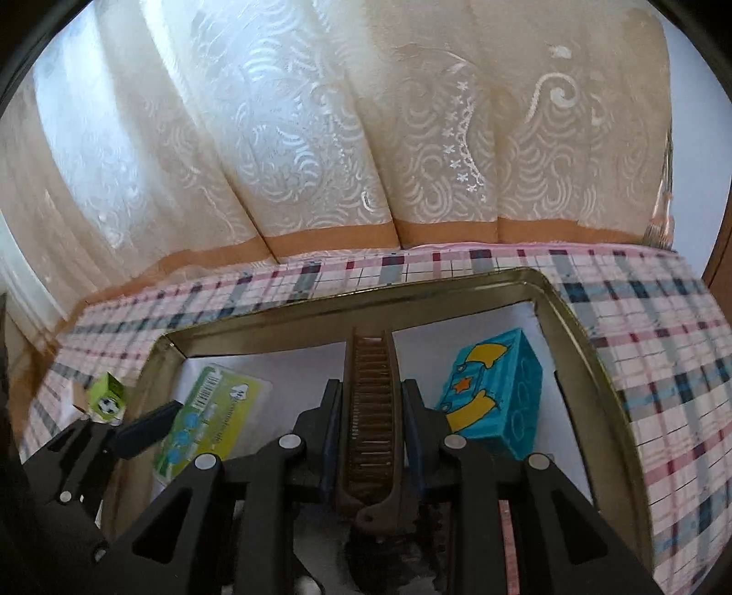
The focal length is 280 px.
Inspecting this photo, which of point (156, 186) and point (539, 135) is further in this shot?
point (156, 186)

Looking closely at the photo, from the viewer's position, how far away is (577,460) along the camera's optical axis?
0.108 metres

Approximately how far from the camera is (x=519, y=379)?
10.8cm

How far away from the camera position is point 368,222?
0.262 m

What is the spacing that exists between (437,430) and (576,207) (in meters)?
0.259

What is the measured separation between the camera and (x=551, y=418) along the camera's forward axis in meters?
0.130

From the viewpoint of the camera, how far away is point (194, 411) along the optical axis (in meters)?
0.121

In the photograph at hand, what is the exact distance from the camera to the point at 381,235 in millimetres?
271

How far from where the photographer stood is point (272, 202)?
25.5 centimetres

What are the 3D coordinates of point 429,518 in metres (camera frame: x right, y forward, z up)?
(0.024, 0.091, -0.082)

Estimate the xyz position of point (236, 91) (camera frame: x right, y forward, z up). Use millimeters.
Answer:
(-110, 159, 187)

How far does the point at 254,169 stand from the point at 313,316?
0.532 ft

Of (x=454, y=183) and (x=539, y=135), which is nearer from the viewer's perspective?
(x=539, y=135)

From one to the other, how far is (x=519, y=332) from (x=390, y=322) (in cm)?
8.7

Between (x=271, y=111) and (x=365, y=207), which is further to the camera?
(x=365, y=207)

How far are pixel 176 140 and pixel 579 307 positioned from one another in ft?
1.294

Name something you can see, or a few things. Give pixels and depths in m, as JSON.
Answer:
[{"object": "brown comb", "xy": [368, 393], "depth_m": 0.115}]

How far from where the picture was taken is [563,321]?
0.432 feet
